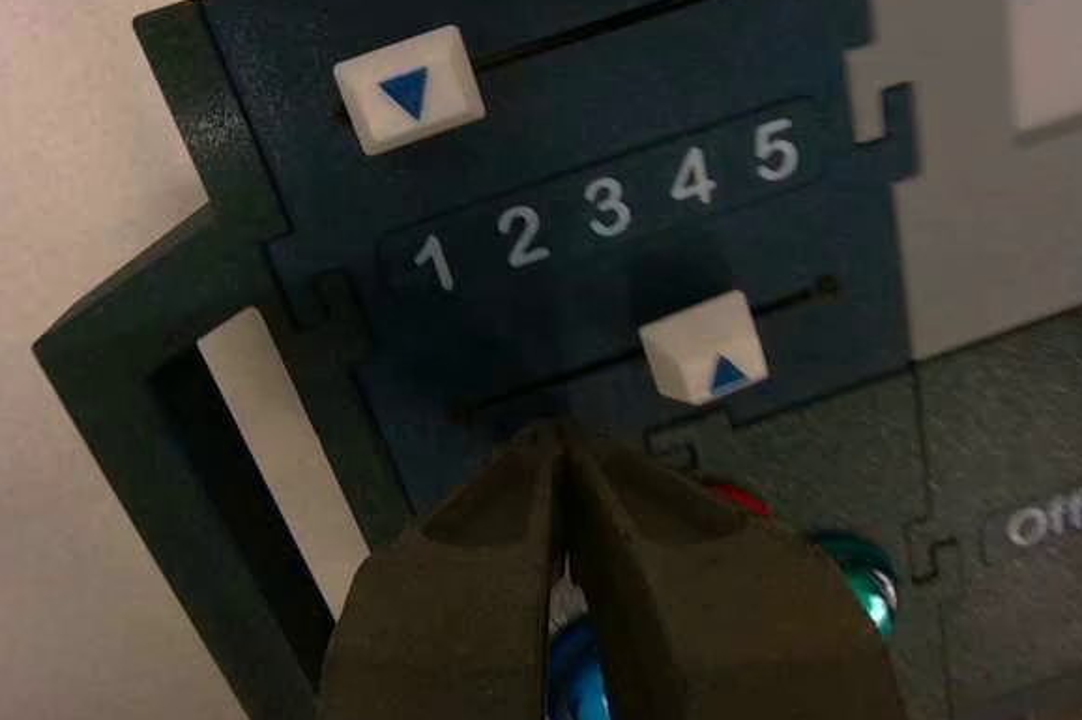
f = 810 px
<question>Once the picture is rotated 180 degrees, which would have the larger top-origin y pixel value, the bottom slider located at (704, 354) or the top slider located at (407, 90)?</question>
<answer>The top slider</answer>
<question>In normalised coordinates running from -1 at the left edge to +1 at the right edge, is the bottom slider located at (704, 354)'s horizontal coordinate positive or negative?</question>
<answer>Positive</answer>
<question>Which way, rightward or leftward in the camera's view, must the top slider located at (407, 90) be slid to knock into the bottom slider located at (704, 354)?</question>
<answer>Rightward</answer>
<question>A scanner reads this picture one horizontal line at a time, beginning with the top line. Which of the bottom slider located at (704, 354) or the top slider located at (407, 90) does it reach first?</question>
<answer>The top slider</answer>
